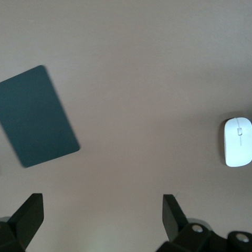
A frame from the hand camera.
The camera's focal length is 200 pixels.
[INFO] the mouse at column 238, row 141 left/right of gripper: right
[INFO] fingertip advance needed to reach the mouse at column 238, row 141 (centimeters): 26.1
